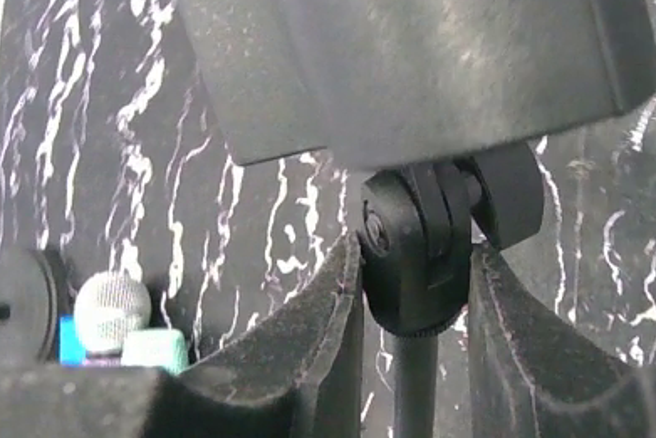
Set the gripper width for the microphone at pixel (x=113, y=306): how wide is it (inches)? 2.0 in
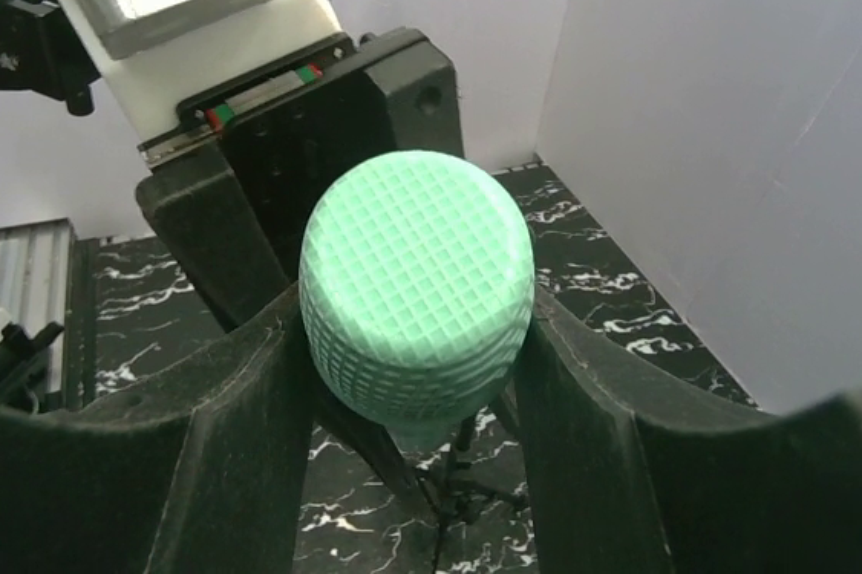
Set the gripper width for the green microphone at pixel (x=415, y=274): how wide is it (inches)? 1.9 in
